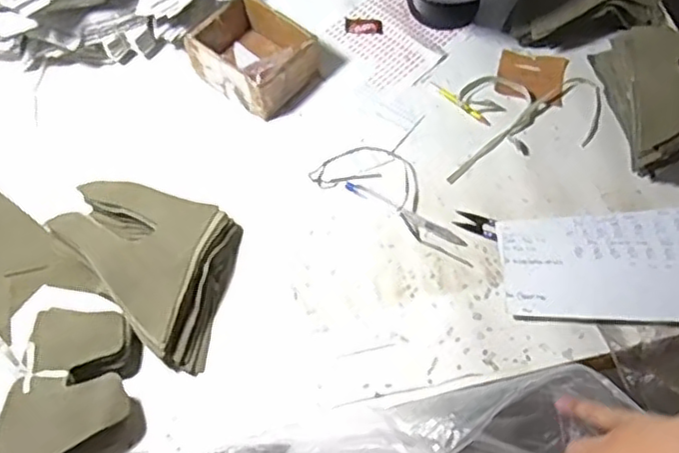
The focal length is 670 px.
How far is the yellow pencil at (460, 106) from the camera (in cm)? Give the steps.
Edges: (430, 84), (489, 124)
Real span across the view ≈ 8.7 cm
Span in the image = √((489 - 430)² + (124 - 84)²) = 71 px
Depth = focal length · real span / span in the image = 670 · 8.7 / 71 = 82.1 cm
